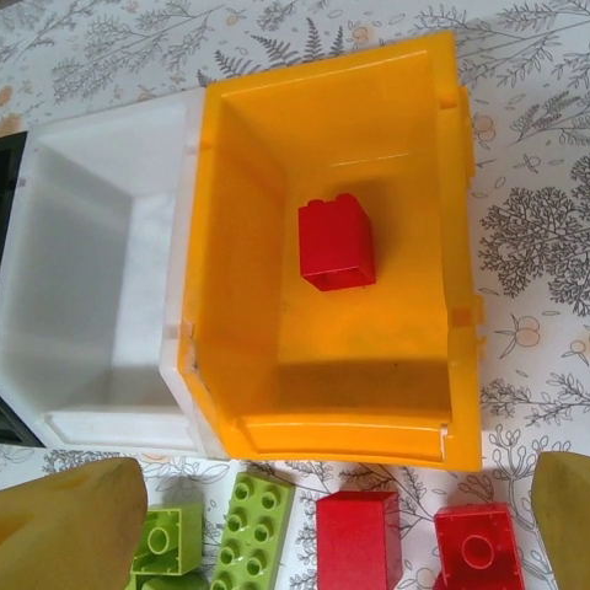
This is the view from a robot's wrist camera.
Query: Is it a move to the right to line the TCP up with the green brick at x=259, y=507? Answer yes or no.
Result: no
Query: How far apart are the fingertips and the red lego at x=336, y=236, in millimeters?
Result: about 161 millimeters
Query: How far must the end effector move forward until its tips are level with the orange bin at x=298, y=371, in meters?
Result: about 0.15 meters
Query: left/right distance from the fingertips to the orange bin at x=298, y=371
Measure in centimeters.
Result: left by 2 centimeters
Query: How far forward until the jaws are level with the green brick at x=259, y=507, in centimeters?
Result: about 11 centimeters
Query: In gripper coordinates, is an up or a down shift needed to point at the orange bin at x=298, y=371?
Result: down
